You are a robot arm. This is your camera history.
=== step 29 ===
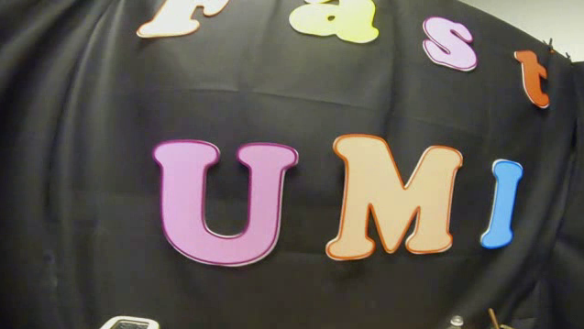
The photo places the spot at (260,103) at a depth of 61.4 cm.
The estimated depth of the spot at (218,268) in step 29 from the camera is 56.9 cm.
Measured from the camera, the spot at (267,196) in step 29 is 58.7 cm away.
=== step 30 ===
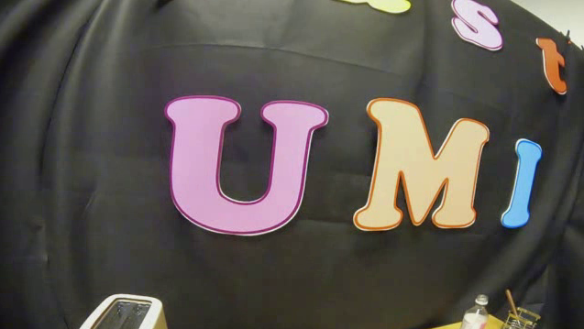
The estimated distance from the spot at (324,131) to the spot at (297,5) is 33.7 cm.
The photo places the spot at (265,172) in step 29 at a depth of 59.0 cm.
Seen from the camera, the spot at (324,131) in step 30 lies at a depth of 55.4 cm.
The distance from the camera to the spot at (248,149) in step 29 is 59.2 cm.
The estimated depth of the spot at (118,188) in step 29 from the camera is 57.3 cm.
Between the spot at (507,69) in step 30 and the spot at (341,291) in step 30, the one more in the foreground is the spot at (341,291) in step 30.
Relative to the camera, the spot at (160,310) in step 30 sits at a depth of 41.2 cm.
